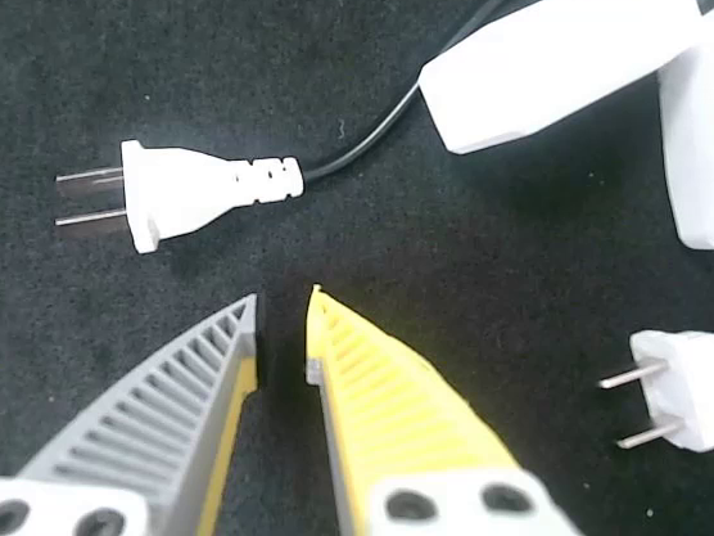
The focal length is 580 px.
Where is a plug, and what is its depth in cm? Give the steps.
Location: (676, 363)
Edge pixels: (656, 330), (656, 438)
Size in the image = 438 - 330 = 108 px
Real size ≈ 2.3 cm
Depth = focal length · real size / size in the image = 580 · 2.3 / 108 = 12.4 cm
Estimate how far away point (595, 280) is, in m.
0.14
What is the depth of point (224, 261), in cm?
13.7
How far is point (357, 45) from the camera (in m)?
0.14
